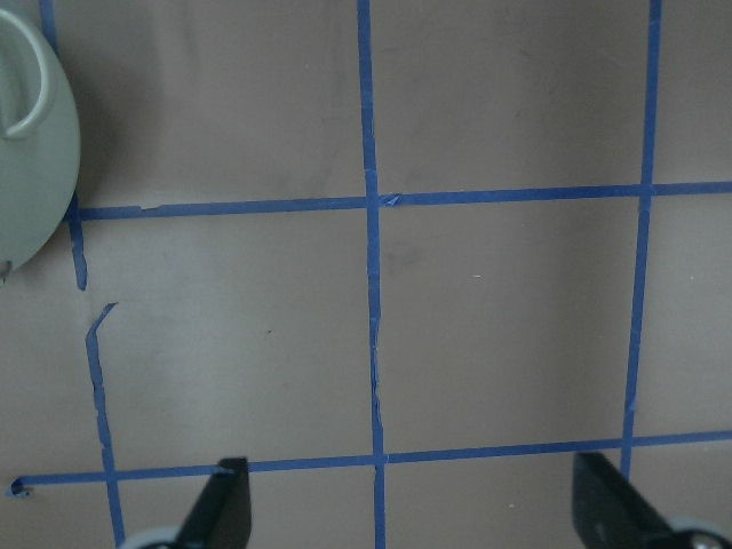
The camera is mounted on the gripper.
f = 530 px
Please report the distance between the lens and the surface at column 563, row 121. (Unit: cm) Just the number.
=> 44.1
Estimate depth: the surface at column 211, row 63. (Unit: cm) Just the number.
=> 41.6
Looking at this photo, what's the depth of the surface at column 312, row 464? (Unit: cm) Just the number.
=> 49.0
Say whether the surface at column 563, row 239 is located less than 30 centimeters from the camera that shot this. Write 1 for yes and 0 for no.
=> 0
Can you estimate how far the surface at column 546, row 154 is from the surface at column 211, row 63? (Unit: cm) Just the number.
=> 28.2
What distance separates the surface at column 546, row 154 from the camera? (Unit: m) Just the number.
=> 0.445
